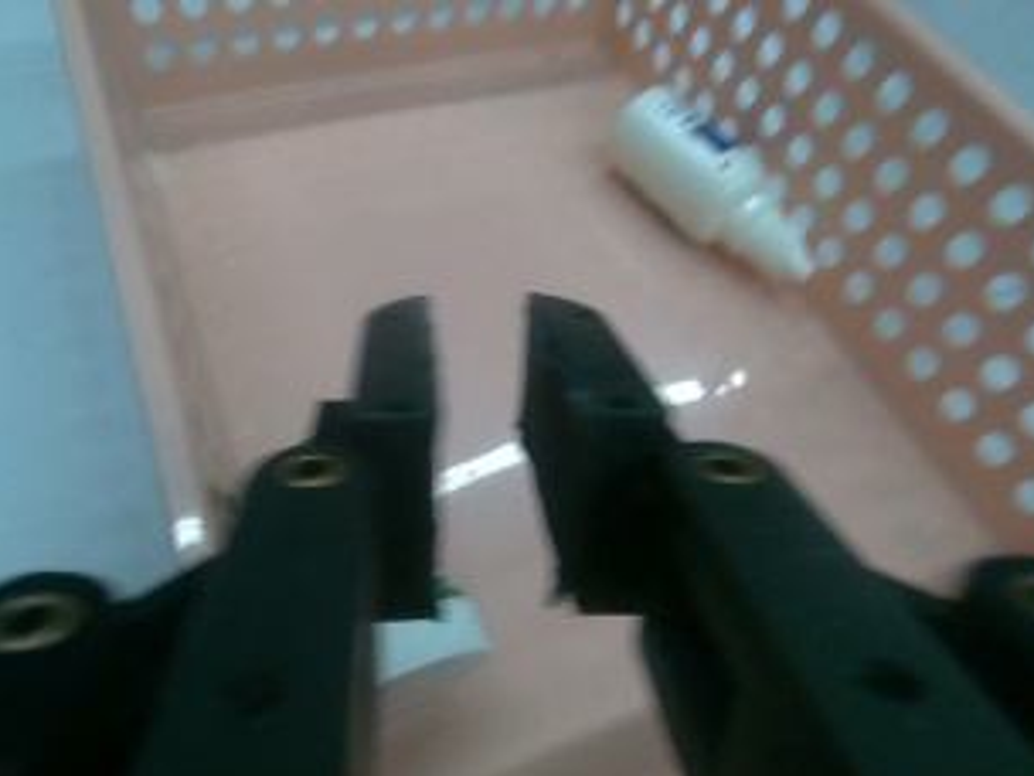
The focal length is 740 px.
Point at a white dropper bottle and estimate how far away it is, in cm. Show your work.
Position in the image: (712, 182)
Edges: (622, 108), (808, 273)
Size in the image = √((808 − 622)² + (273 − 108)²) = 249 px
True size ≈ 8.3 cm
Depth = focal length × true size ÷ size in the image = 740 × 8.3 ÷ 249 = 24.7 cm
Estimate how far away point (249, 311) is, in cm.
22.6
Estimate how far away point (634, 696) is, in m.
0.178
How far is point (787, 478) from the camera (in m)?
0.077
